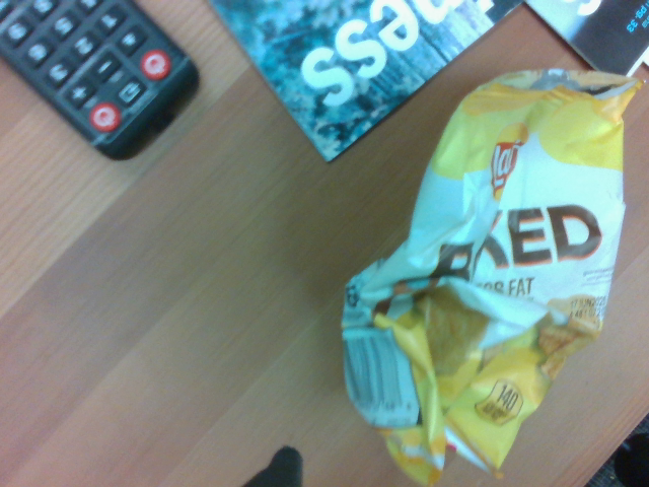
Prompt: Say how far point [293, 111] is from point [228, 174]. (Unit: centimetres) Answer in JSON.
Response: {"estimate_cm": 3.6}

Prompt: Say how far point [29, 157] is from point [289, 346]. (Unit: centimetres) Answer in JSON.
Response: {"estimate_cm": 12.3}

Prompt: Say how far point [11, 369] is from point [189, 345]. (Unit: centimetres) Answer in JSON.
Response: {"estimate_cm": 6.5}

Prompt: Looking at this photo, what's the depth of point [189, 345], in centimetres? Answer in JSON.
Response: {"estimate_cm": 24.5}

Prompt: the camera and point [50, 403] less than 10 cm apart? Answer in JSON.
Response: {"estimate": false}

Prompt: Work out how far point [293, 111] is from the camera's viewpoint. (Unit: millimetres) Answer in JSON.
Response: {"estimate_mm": 248}

